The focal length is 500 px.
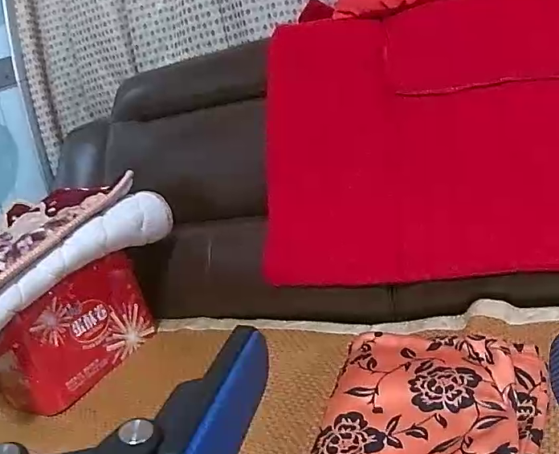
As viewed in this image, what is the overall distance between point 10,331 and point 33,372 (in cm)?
7.5

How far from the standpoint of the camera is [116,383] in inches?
31.14

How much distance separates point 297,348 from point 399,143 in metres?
0.382

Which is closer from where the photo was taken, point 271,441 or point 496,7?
point 271,441

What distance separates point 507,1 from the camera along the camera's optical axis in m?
0.750

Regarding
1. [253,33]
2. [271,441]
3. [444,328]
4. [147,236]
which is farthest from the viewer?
[253,33]

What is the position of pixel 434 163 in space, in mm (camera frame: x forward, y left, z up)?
(782, -254, 106)

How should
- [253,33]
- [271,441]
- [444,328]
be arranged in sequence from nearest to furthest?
[271,441] → [444,328] → [253,33]

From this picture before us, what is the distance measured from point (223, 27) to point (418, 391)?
0.990 metres

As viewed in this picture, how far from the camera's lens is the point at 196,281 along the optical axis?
95.0 cm

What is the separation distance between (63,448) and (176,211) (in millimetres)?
543

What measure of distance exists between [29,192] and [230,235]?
33.84 inches

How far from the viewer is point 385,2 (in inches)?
34.43

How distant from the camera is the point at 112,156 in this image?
1.161 m

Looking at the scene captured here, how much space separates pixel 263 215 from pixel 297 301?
175mm

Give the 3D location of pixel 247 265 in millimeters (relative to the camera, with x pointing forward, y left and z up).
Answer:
(904, 59, -69)

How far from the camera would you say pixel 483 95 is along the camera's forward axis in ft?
2.480

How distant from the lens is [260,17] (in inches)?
44.33

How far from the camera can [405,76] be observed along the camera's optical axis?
2.709 ft

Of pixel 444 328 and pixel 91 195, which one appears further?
pixel 91 195

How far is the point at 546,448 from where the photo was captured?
0.420 metres

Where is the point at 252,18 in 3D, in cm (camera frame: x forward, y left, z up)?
(113.2, 8.4, 50.3)
